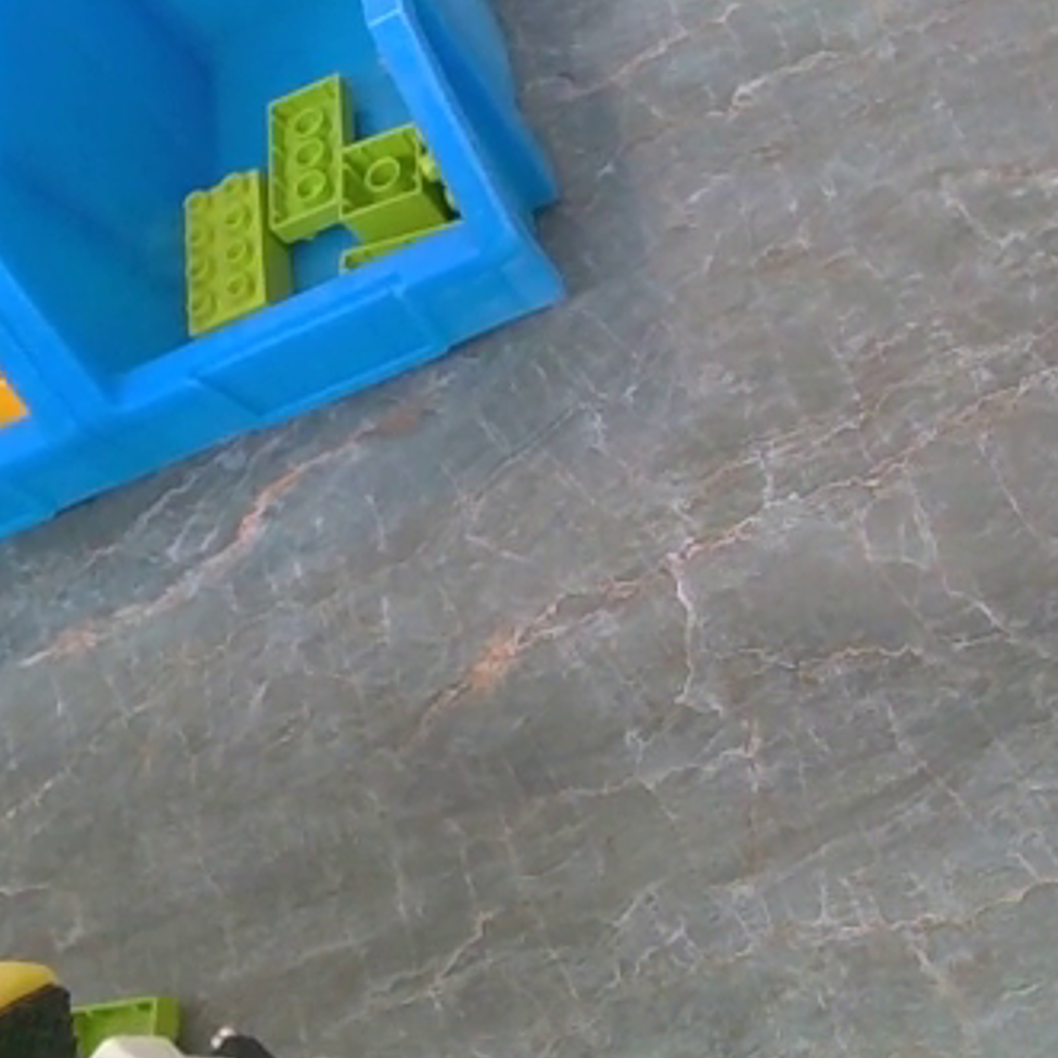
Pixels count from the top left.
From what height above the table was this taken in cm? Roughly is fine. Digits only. 31
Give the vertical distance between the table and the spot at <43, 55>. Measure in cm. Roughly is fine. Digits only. 9
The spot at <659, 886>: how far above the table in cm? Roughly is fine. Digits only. 0
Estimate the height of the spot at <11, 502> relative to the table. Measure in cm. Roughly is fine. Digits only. 4
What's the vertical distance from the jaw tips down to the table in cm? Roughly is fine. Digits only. 22
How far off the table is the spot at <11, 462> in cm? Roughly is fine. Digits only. 5
